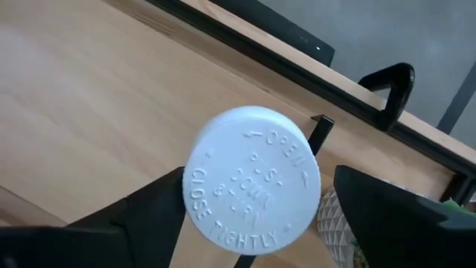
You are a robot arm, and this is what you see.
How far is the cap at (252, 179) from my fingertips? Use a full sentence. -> The distance from the fingertips to the cap at (252, 179) is 2 centimetres.
